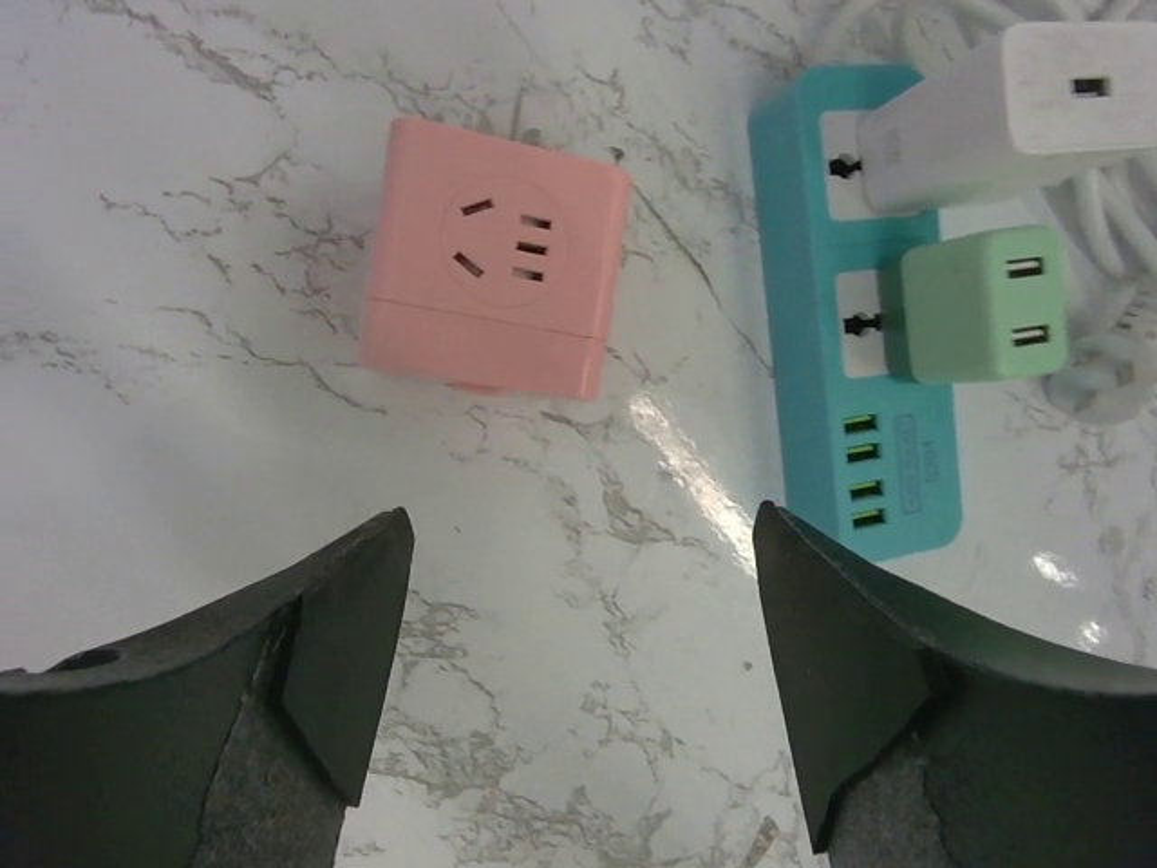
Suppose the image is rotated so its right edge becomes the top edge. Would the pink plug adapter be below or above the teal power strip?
Below.
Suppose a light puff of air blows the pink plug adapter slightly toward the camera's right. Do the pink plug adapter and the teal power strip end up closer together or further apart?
Closer together.
